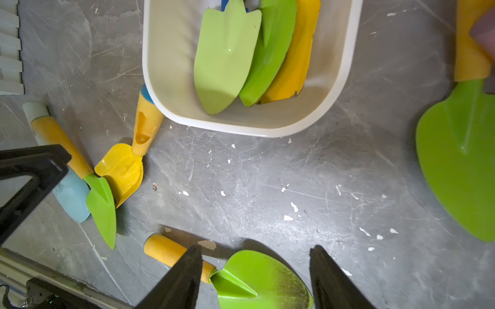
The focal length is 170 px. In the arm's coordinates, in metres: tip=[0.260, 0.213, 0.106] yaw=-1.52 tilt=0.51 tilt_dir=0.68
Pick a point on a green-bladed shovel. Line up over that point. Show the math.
Green-bladed shovel: at (257, 278)
Spot straight below the gripper: (279, 199)
Error right in the image ≈ -0.021 m
Error up in the image ≈ -0.078 m
Image right, in the arm's axes = (cos(yaw), sin(yaw)) = (cos(-1.52), sin(-1.52)) = (0.051, -0.999)
Image up, in the arm's axes = (-sin(yaw), cos(yaw)) = (0.999, 0.051)
Move = error right × image right + error up × image up = -0.021 × (0.051, -0.999) + (-0.078) × (0.999, 0.051) = (-0.079, 0.017) m
Target = tip + move = (0.260, 0.213) + (-0.079, 0.017) = (0.181, 0.230) m
Distance to move = √((-0.079)² + 0.017²) = 0.081 m
Lined up before the move (within 0.02 m)? 0.081 ≥ 0.02, so no
